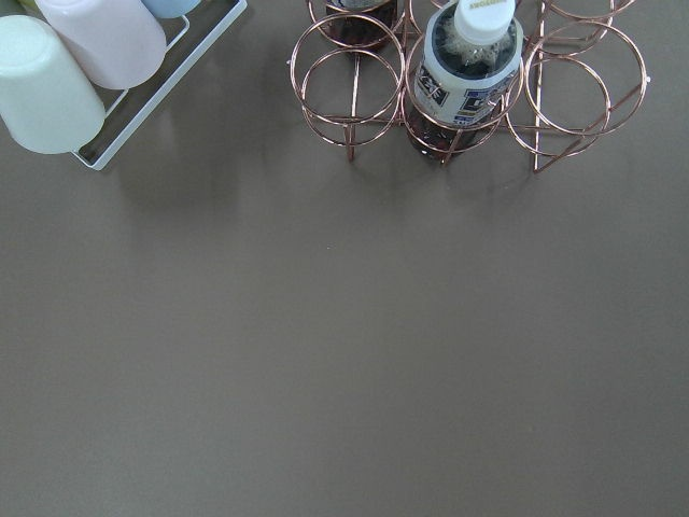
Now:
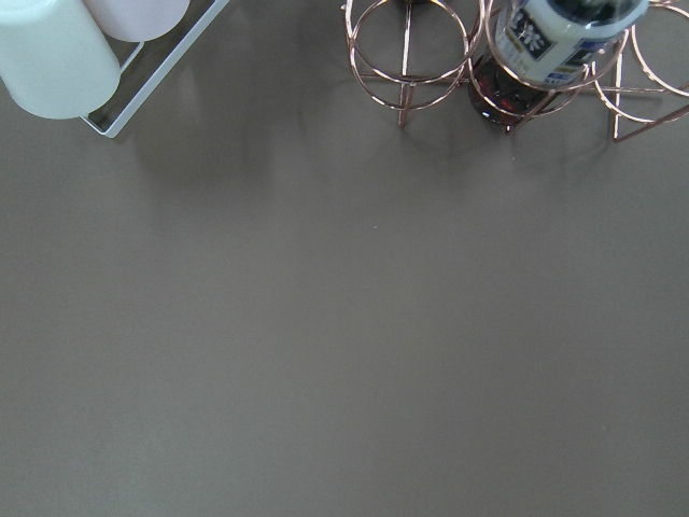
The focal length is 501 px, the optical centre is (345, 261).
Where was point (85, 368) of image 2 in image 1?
[68, 375]
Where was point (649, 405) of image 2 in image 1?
[573, 406]
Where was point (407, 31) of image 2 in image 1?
[356, 79]
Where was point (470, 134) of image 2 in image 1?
[410, 166]
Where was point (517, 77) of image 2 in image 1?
[431, 118]
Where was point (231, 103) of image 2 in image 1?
[204, 141]
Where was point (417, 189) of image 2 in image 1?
[364, 214]
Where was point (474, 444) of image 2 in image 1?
[416, 442]
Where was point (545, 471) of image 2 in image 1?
[481, 467]
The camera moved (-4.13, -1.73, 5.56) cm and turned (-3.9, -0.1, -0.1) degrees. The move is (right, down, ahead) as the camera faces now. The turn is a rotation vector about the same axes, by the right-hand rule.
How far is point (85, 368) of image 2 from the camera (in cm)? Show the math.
In image 1: (68, 375)
Lens distortion: small
Corrected for the turn = (68, 375) rotated by (3.9, 0.1, 0.1) degrees = (73, 339)
Disparity in y = 339 - 368 = -29 px
Pixels from centre = 339 - 261 = 78 px
Depth = (focal length * move down - pixels from centre * move ahead) / disparity = (501 * (-1.73) - 78 * 5.56) / (-29) = (-866.73 - 433.68) / (-29) = -1300.41 / (-29) = 44.8 cm
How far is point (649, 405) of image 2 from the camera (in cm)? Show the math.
In image 1: (573, 406)
Lens distortion: small
Corrected for the turn = (573, 406) rotated by (3.9, 0.1, 0.1) degrees = (570, 370)
Disparity in x = 570 - 649 = -79 px
Pixels from centre = 570 - 345 = 225 px
Depth = (focal length * move right - pixels from centre * move ahead) / disparity = (501 * (-4.13) - 225 * 5.56) / (-79) = (-2069.13 - 1251) / (-79) = -3320.13 / (-79) = 42.0 cm
